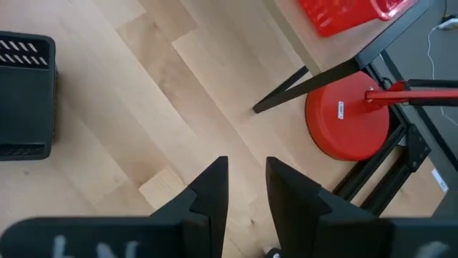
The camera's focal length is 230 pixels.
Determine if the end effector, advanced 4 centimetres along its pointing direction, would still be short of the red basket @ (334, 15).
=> yes
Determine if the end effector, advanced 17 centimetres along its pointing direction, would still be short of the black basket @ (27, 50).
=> no
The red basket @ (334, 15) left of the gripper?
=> no
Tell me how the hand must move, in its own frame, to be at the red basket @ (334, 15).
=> right by 6.9 centimetres / up by 7.5 centimetres / forward by 9.9 centimetres
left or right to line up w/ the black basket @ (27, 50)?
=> left
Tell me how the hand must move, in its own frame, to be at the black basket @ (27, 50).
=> left by 20.3 centimetres / up by 4.9 centimetres / forward by 13.7 centimetres
